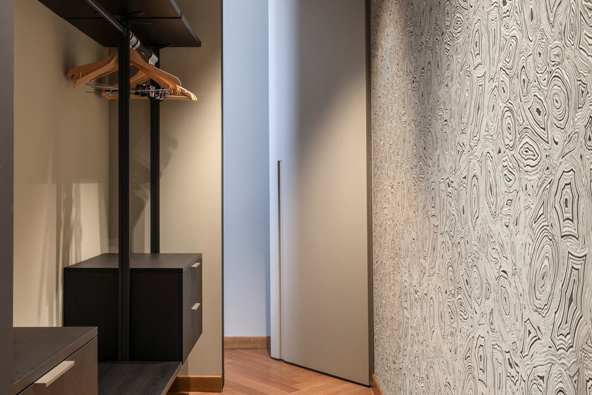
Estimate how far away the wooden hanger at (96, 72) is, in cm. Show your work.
Opposite edges: (68, 76), (118, 54)
Physical span ~ 25.5 cm
Apparent span = sqrt((118 - 68)**2 + (76 - 54)**2) = 55 px
Focal length ~ 520 px
Distance = focal length * physical span / apparent span = 520 * 25.5 / 55 = 241.1 cm
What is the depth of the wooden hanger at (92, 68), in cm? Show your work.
Opposite edges: (66, 76), (118, 56)
Physical span ~ 25.9 cm
Apparent span = sqrt((118 - 66)**2 + (76 - 56)**2) = 56 px
Distance = focal length * physical span / apparent span = 520 * 25.9 / 56 = 240.5 cm
